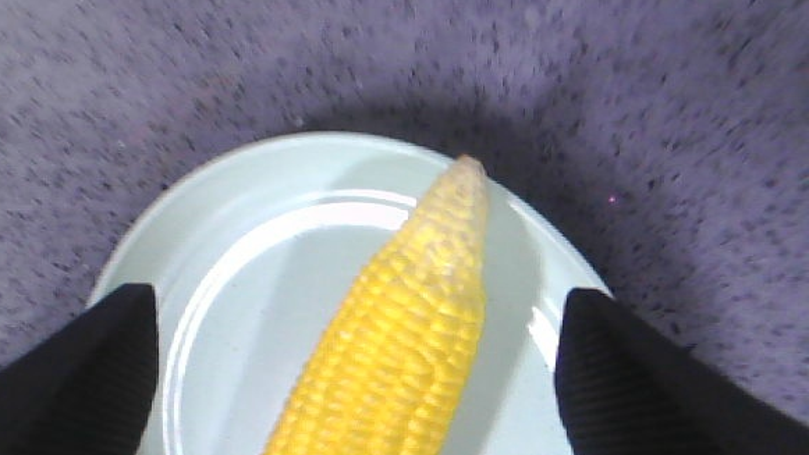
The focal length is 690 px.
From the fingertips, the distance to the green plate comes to 4.8 inches.
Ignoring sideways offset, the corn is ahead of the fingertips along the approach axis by 1.5 inches.
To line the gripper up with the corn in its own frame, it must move 2.4 inches down.
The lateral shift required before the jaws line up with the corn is 0.1 inches left.
